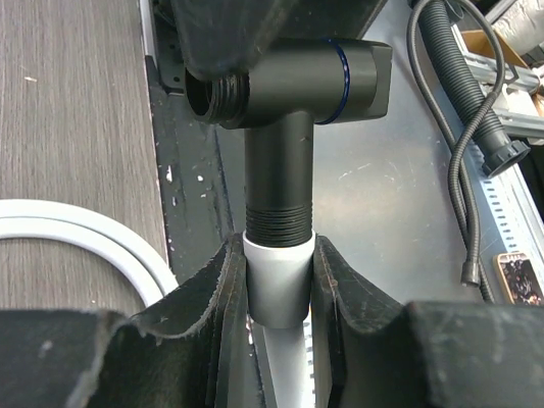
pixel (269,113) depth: 0.10 meters
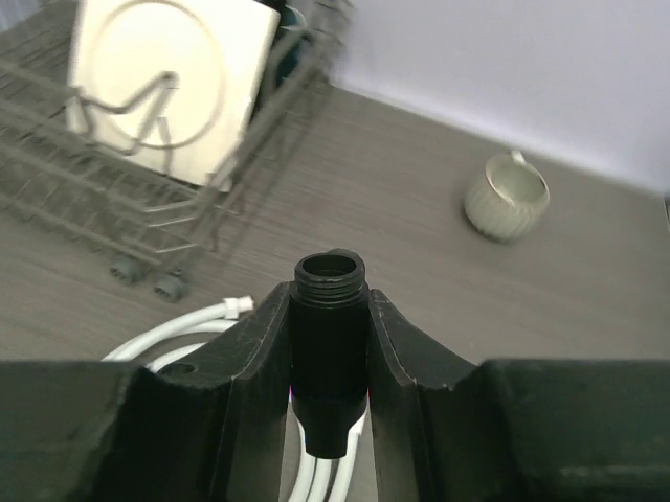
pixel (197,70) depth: 0.45 meters
